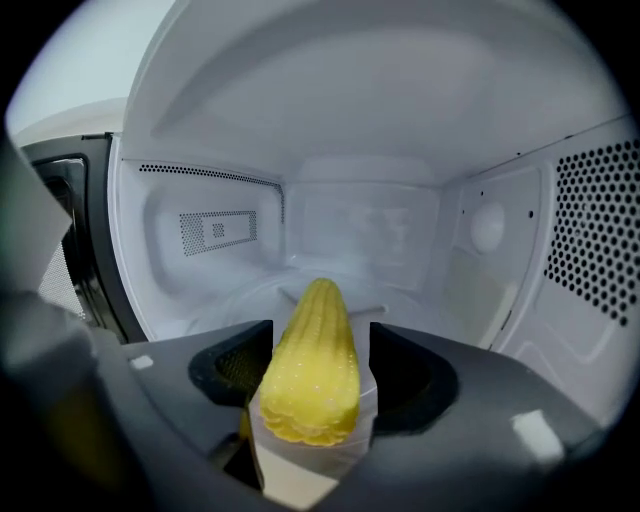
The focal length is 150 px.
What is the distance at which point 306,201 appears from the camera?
291 mm

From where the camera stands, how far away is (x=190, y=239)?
0.165 meters

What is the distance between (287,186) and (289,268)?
17.0cm

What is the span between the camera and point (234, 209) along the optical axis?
0.223 meters

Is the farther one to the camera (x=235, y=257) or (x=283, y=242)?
(x=283, y=242)

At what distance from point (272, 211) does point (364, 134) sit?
220 millimetres

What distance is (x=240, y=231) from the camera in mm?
247

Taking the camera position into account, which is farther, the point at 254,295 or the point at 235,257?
the point at 235,257

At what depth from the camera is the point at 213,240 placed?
0.200m

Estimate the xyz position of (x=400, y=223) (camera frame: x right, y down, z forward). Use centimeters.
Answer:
(13.2, -4.7, 23.2)

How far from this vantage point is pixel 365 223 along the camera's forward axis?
25.8 centimetres

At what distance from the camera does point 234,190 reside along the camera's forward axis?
0.204 metres

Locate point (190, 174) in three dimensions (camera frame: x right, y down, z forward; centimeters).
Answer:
(-15.0, -8.9, 13.1)

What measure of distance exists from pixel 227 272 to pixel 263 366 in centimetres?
19.6

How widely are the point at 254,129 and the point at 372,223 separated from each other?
0.218 metres

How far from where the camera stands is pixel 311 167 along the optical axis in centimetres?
22.4

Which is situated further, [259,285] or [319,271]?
[319,271]

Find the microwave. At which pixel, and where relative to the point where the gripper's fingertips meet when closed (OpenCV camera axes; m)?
[379, 129], offset (0.062, -0.168, 0.007)
